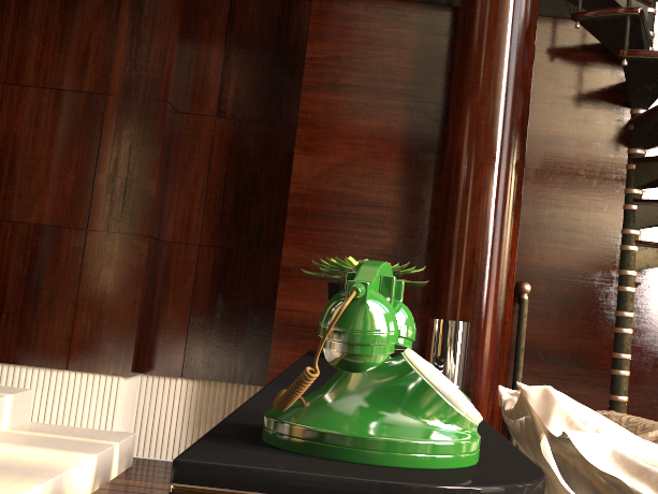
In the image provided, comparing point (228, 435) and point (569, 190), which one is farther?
point (569, 190)

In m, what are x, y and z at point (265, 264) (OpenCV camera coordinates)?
(-0.29, 0.08, 4.43)

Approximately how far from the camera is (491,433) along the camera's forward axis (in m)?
0.85

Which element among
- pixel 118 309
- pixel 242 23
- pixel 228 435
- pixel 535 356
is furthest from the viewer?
pixel 242 23

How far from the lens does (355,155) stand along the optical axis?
12.8ft

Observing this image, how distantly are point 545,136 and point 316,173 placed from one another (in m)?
0.96

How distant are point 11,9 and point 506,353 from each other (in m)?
2.67

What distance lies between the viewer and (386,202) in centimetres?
388

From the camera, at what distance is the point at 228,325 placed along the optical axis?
14.5ft

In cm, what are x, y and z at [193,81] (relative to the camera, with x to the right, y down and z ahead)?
(-64, -78, 450)

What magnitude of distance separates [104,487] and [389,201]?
1555mm

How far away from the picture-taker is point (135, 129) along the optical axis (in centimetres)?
425

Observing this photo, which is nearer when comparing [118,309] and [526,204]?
[526,204]

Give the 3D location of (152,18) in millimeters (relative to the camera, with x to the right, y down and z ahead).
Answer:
(-794, -1030, 4284)

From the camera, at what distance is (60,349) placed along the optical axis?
4.19m

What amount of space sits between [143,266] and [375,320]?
371 centimetres

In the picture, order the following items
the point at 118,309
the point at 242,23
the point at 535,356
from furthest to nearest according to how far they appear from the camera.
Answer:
the point at 242,23, the point at 118,309, the point at 535,356

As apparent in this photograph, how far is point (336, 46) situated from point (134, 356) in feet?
5.23

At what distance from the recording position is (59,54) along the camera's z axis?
428cm

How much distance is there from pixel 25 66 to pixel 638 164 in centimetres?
270

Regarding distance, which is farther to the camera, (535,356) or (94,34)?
(94,34)

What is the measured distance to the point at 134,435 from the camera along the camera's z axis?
416 cm

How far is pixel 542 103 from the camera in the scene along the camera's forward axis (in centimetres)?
389
